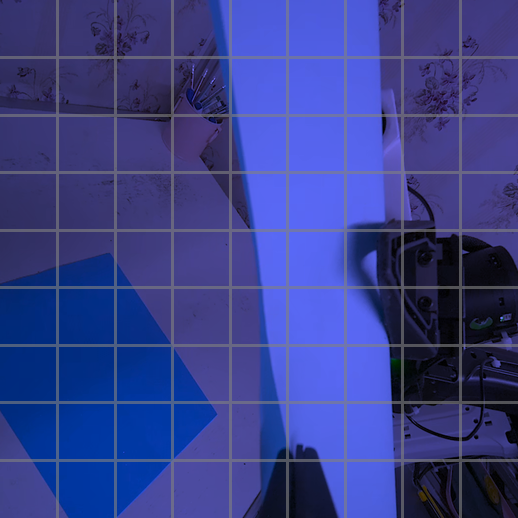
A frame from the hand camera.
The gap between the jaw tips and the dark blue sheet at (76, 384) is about 0.434 m.
